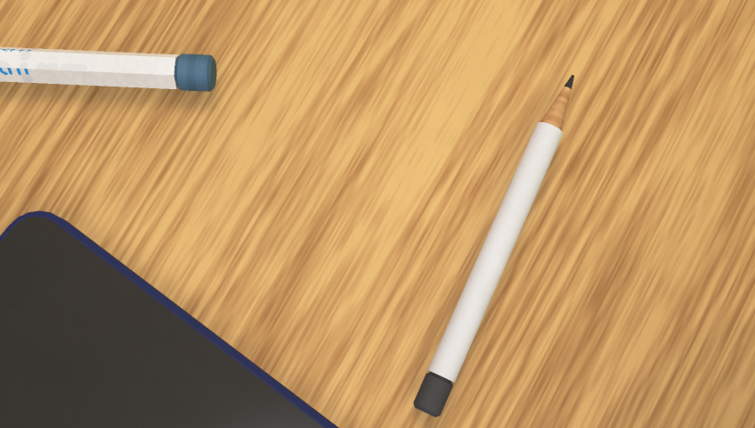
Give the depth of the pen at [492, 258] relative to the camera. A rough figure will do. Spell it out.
twenty-five centimetres
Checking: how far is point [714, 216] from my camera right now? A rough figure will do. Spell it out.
twenty-six centimetres
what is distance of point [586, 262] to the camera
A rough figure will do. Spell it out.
twenty-six centimetres
